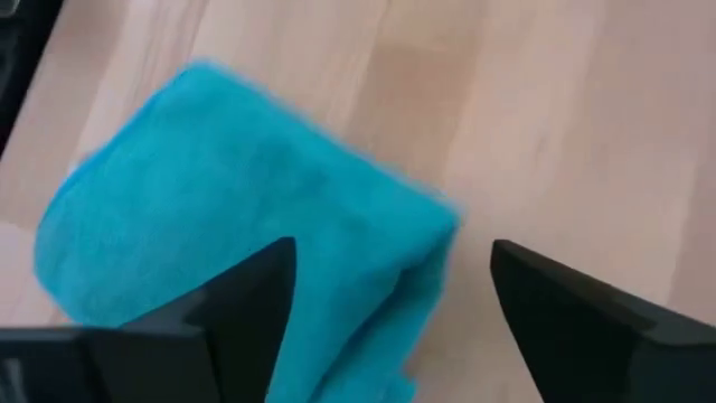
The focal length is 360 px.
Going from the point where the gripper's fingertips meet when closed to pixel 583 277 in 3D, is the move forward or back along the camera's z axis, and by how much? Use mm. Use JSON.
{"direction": "back", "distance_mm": 28}

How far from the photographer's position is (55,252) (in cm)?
15.9

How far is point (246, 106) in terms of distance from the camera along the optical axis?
14.9 cm

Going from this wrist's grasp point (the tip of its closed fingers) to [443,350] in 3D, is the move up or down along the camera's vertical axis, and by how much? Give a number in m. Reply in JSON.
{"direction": "down", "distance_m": 0.042}

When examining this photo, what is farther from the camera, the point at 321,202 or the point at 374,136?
the point at 374,136

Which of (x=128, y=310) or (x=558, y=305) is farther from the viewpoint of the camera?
(x=128, y=310)

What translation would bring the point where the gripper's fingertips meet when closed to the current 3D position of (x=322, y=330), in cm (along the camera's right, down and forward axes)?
(-2.3, 2.5, 1.5)

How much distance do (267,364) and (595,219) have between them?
134 millimetres

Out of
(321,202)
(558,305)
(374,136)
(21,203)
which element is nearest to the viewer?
(558,305)

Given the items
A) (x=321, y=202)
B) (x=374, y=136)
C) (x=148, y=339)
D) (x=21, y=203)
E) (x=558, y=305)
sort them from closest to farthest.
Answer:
(x=148, y=339) < (x=558, y=305) < (x=321, y=202) < (x=374, y=136) < (x=21, y=203)

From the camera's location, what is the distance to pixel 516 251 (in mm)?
100

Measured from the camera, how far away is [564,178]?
0.15 m

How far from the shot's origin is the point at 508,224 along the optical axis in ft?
0.49

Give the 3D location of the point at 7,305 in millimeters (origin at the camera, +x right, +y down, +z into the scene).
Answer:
(-179, 52, 182)

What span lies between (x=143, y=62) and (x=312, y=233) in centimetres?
14.0

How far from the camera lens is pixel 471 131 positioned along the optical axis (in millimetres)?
157

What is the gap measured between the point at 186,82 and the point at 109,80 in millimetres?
64

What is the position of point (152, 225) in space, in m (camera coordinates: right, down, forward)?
(-0.085, 0.009, 0.149)

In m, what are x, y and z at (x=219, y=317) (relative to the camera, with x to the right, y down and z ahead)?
(-0.026, 0.021, 0.068)

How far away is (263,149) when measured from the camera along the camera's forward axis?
0.14 meters

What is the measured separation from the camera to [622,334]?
0.199 feet

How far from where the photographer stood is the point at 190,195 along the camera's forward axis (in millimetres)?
148

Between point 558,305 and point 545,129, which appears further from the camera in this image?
point 545,129

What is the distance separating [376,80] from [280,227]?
8.1cm

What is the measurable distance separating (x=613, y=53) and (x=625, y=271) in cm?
9.1

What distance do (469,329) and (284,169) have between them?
98 millimetres

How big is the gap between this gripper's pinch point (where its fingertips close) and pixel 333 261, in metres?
0.03
